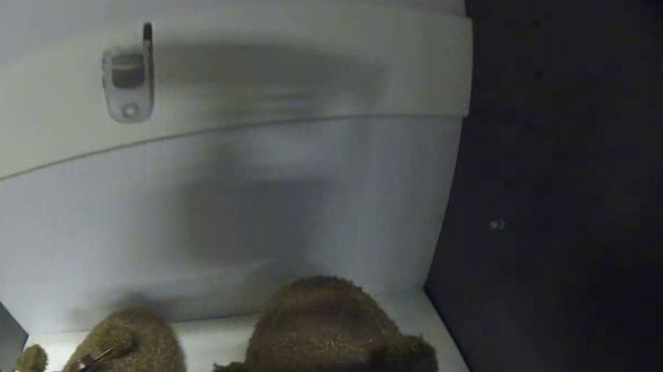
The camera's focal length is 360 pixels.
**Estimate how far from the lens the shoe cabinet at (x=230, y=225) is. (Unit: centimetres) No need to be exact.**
20 centimetres or so.

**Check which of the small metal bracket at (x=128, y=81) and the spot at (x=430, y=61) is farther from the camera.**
Farther: the spot at (x=430, y=61)

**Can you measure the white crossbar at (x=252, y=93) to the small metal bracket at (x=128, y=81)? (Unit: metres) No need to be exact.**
Roughly 0.06 metres in a straight line.

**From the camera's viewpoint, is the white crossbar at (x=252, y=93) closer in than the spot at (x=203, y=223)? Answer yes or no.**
yes

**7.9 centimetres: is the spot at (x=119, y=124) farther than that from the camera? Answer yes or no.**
yes

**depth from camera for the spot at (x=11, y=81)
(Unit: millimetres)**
Depth: 124 millimetres.

